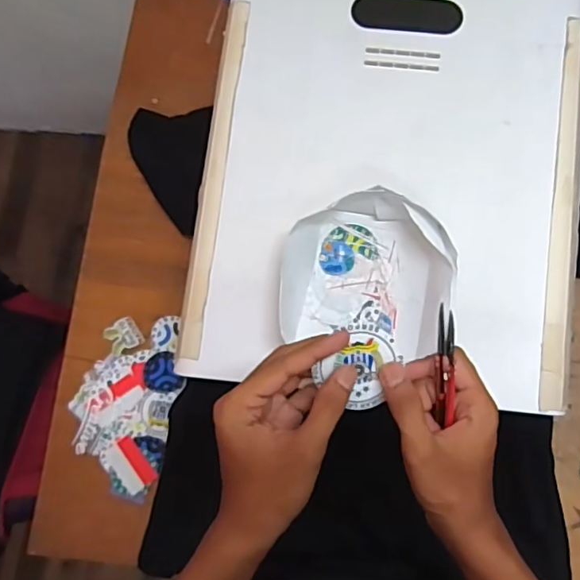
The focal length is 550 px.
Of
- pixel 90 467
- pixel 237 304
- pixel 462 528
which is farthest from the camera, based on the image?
pixel 90 467

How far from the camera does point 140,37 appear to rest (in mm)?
856

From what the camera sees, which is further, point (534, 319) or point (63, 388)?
point (63, 388)

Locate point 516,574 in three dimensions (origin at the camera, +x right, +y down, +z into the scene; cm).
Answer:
(15.3, 19.3, 34.4)

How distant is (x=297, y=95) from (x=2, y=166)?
1.435 meters

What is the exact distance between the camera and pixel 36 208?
5.701ft

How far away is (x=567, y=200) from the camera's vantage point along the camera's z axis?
54.4 cm

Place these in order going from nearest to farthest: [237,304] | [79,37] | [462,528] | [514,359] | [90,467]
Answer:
[462,528] < [514,359] < [237,304] < [90,467] < [79,37]

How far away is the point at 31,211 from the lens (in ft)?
5.694

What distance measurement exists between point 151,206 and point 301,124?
0.866 ft

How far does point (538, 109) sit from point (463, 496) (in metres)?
0.421

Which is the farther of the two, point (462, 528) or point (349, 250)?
point (349, 250)

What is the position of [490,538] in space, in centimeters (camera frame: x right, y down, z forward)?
(13.7, 16.9, 34.9)

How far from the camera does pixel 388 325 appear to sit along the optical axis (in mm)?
542

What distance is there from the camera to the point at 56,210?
175.8cm

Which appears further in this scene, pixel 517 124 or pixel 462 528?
pixel 517 124

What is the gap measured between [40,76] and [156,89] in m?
0.983

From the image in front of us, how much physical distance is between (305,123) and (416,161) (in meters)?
0.130

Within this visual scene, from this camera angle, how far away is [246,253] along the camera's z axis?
59.2 cm

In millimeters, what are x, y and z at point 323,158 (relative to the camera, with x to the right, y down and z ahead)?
(40, -143, 605)

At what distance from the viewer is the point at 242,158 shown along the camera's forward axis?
2.001 ft

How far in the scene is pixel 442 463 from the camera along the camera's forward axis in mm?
349

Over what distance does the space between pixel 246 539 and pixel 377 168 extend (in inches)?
15.72
